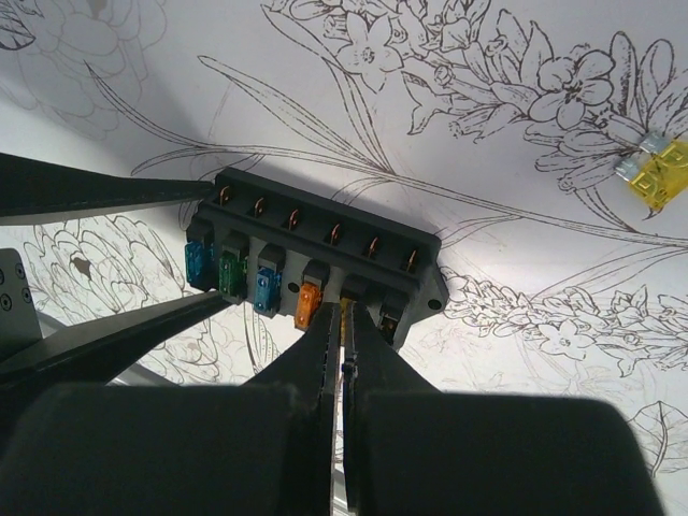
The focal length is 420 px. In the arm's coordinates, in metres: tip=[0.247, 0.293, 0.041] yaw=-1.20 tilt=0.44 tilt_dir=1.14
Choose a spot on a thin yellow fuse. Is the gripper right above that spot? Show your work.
Thin yellow fuse: pixel (658, 176)
Going straight down, the gripper lands at: (342, 291)
Gap right in the image ≈ 0.092 m
Gap up in the image ≈ 0.050 m
Image right, in the arm's axes = (cos(yaw), sin(yaw)) = (cos(-1.20), sin(-1.20)) = (0.362, -0.932)
Image up, in the arm's axes = (-sin(yaw), cos(yaw)) = (0.932, 0.362)
Move = gap right * image right + gap up * image up = 0.092 * (0.362, -0.932) + 0.050 * (0.932, 0.362) = (0.080, -0.068) m
Target = tip + move = (0.247, 0.293) + (0.080, -0.068) = (0.327, 0.225) m
Length of the move = sqrt(0.080^2 + (-0.068)^2) = 0.105 m
Lined up (within 0.02 m)? 0.105 >= 0.02, so no
